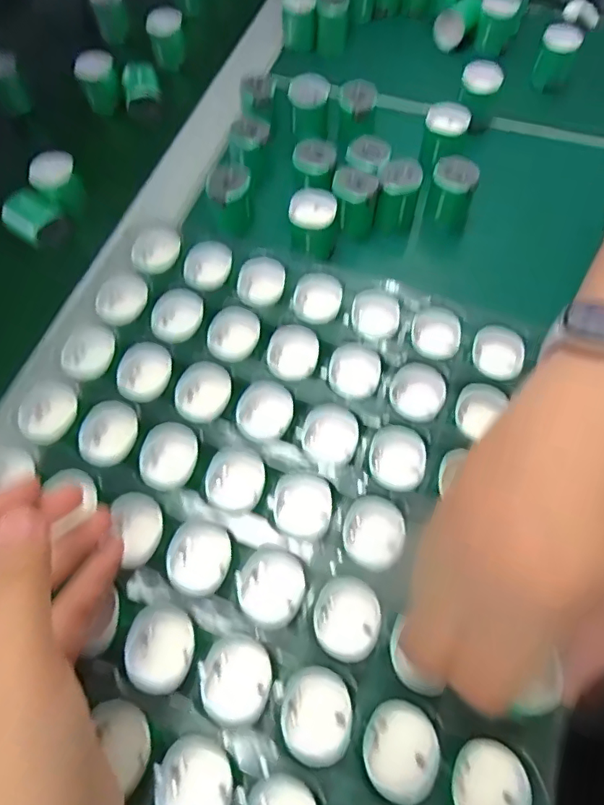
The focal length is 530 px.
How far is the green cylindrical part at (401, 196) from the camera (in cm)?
37.2
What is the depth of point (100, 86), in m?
0.429
